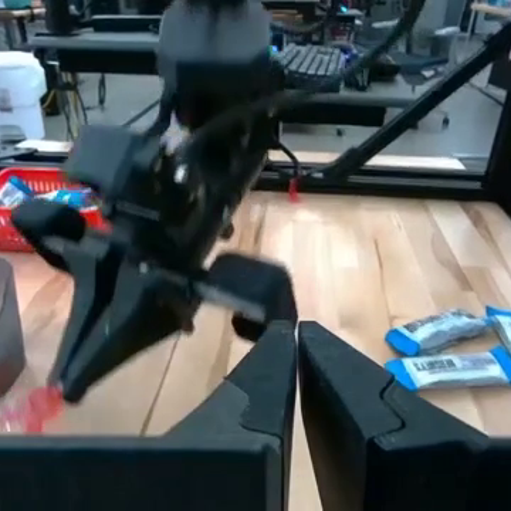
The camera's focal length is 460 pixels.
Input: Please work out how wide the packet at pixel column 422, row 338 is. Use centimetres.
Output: The packet at pixel column 422, row 338: about 2.7 centimetres.
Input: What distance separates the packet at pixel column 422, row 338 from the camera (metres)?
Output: 0.357 metres from the camera.
